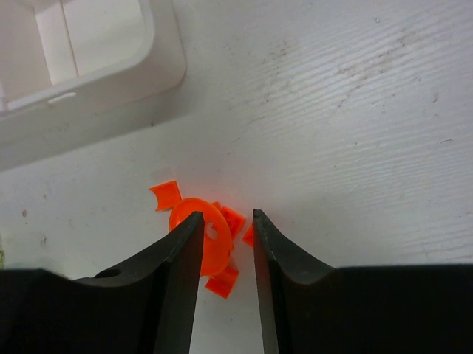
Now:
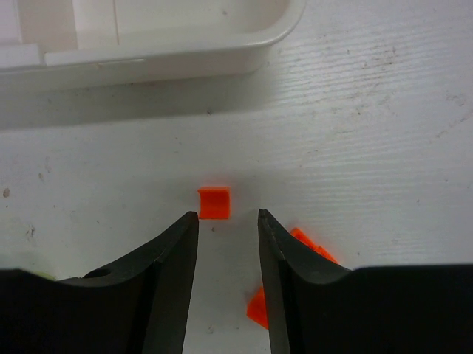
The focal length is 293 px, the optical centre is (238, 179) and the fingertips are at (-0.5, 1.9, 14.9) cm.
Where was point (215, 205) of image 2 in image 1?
[168, 197]
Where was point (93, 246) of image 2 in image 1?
[88, 246]
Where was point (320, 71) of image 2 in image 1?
[229, 73]
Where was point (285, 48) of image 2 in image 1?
[198, 60]
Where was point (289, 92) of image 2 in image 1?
[209, 95]
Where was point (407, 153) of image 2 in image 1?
[315, 125]
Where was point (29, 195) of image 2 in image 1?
[39, 212]
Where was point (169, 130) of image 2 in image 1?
[126, 144]
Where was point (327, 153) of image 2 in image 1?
[248, 138]
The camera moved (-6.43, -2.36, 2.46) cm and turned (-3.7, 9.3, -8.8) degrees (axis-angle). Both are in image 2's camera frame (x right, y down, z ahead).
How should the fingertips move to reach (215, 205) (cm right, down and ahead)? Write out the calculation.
Same point in image 1: (168, 197)
Lens distortion: small
Without the rotation = (168, 197) rotated by (3.7, -9.3, 8.8) degrees = (115, 163)
Disparity in x = 115 − 215 = -100 px
Pixels from centre = 115 − 238 = -123 px
Depth = (focal length × move right − pixels from centre × move ahead) / disparity = (293 × (-6.43) − (-123) × 2.46) / (-100) = (-1883.99 − (-302.58)) / (-100) = -1581.41 / (-100) = 15.8 cm
Right of the camera = (x − centre x) × depth / focal length = (215 − 238) × 15.8 / 293 = -1.2 cm
Down from the camera = (y − centre y) × depth / focal length = (205 − 179) × 15.8 / 293 = 1.4 cm
From the fingertips = (right, down, depth) − fingertips = (-1.2, 1.4, 15.8) − (-0.5, 1.9, 14.9) = (-0.7, -0.5, 0.9) cm
Between the fingers? maybe
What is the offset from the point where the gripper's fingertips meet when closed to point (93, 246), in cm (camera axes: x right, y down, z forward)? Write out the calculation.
Same point in image 1: (88, 246)
Lens distortion: small
Without the rotation = (88, 246) rotated by (3.7, -9.3, 8.8) degrees = (16, 203)
Disparity in x = 16 − 93 = -77 px
Pixels from centre = 16 − 238 = -222 px
Depth = (focal length × move right − pixels from centre × move ahead) / disparity = (293 × (-6.43) − (-222) × 2.46) / (-77) = (-1883.99 − (-546.12)) / (-77) = -1337.87 / (-77) = 17.4 cm
Right of the camera = (x − centre x) × depth / focal length = (93 − 238) × 17.4 / 293 = -8.6 cm
Down from the camera = (y − centre y) × depth / focal length = (246 − 179) × 17.4 / 293 = 4.0 cm
From the fingertips = (right, down, depth) − fingertips = (-8.6, 4.0, 17.4) − (-0.5, 1.9, 14.9) = (-8.1, 2.1, 2.5) cm
Between the fingers? no
